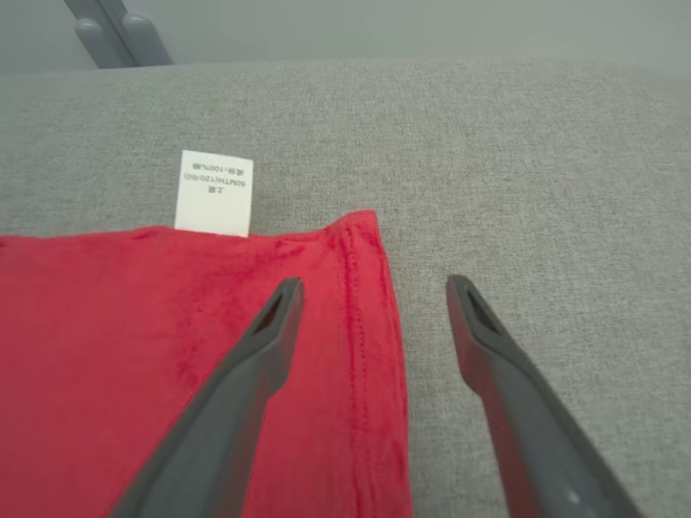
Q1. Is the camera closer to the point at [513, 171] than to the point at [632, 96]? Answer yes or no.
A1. yes

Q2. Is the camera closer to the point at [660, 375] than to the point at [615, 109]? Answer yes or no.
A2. yes

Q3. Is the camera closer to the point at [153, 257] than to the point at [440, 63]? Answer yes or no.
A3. yes

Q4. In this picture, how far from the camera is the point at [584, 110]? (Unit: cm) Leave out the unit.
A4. 20.5

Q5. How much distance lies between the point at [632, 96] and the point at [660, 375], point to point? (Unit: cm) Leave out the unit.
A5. 18.4

